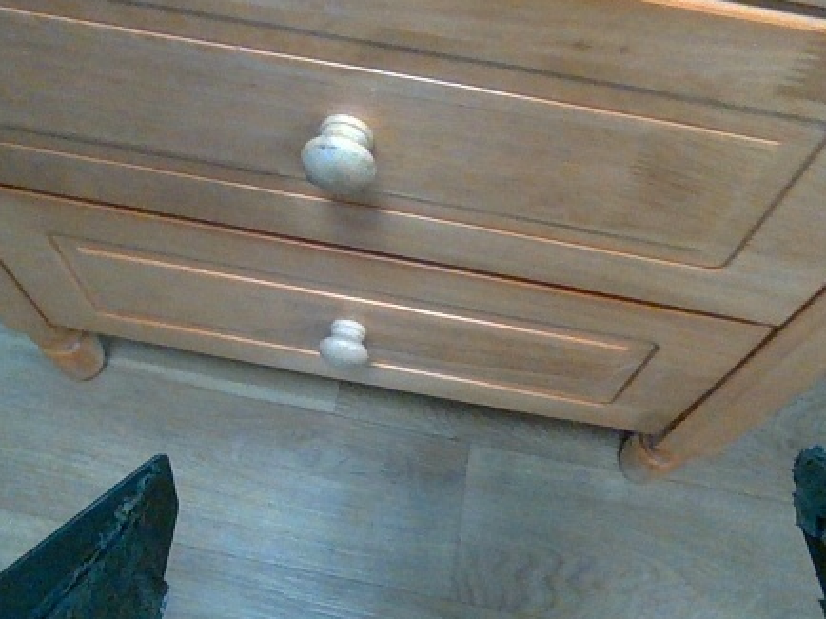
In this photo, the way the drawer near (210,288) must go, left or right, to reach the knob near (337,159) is right.
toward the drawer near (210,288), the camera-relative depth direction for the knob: farther
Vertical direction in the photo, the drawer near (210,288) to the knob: up.
